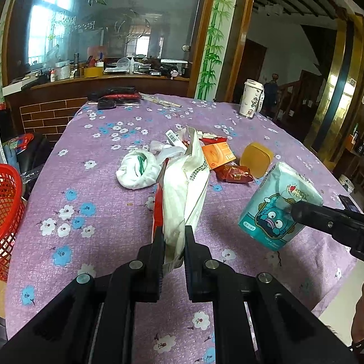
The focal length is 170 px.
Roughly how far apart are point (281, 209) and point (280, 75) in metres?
5.167

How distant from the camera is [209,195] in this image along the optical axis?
282 millimetres

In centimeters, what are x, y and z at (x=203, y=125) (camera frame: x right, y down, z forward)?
(7.0, -18.1, 52.4)

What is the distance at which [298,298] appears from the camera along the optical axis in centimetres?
14.9

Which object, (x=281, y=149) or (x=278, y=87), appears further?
(x=278, y=87)

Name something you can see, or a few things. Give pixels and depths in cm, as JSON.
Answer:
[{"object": "purple flowered tablecloth", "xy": [108, 201], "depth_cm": 23.1}, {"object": "white crumpled wrapper bag", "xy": [186, 182], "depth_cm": 12.5}]

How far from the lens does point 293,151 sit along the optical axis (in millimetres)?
533

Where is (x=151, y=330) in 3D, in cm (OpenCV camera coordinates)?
(-2.7, 14.1, 11.6)

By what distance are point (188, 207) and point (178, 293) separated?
3.96 inches

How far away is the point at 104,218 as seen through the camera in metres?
0.210

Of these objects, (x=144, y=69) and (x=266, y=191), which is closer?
(x=266, y=191)

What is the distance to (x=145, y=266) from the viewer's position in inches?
3.04

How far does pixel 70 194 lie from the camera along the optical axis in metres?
0.223

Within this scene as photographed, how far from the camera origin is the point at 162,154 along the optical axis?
267 mm

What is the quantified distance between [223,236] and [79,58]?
1138mm

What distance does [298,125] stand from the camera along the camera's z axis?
2560 millimetres

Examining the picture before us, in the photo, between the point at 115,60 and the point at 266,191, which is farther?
the point at 115,60

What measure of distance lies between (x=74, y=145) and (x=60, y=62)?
78.0 cm
